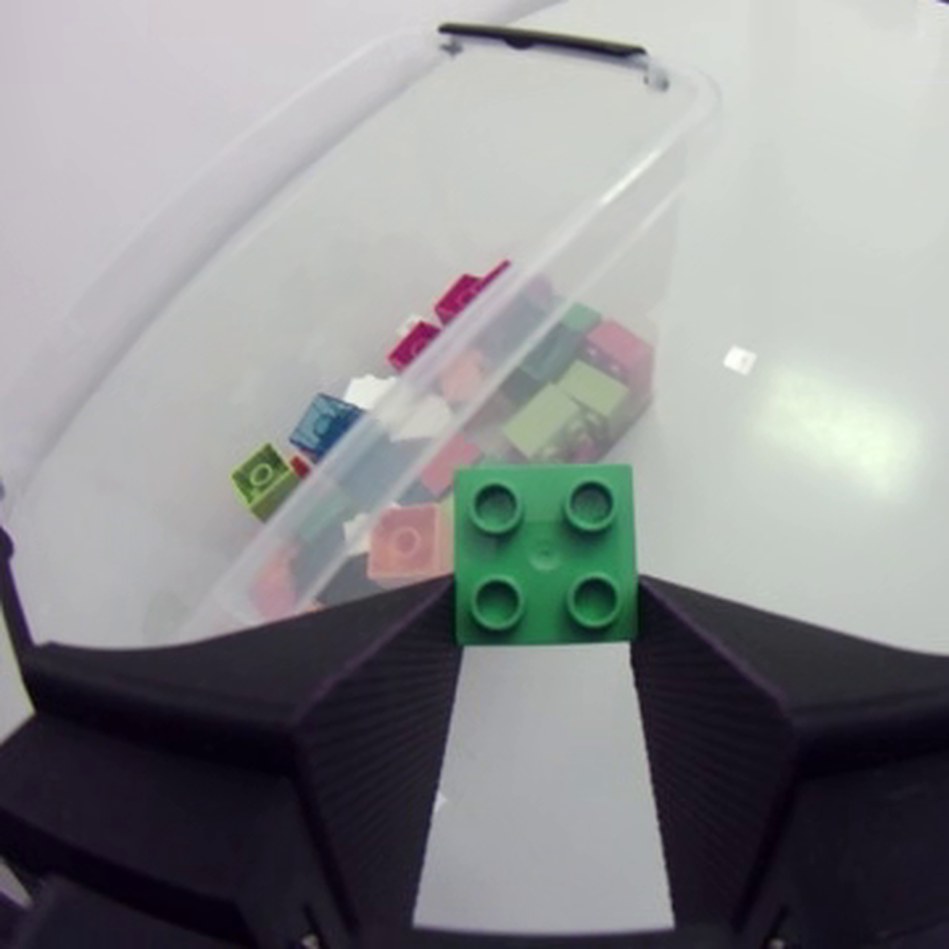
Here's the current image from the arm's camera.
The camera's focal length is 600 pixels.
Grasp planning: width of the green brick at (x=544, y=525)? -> 1.2 inches
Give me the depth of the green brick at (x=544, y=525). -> 4.1 inches
